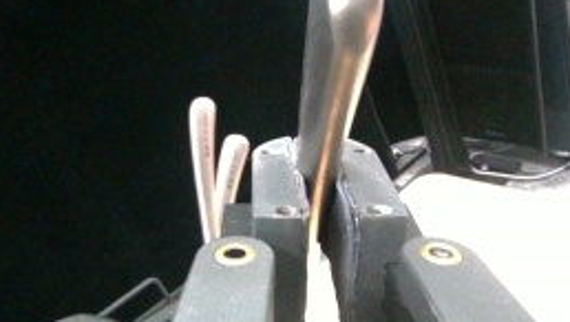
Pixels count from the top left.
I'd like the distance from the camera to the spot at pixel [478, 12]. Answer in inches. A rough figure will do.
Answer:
48 in
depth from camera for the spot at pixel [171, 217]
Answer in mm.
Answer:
1142 mm
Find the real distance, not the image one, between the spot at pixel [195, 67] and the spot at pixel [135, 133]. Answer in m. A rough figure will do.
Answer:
0.20 m
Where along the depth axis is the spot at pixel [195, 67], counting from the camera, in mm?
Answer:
1098 mm
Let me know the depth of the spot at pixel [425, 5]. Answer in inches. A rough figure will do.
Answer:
52 in
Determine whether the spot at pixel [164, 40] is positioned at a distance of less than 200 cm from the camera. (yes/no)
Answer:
yes
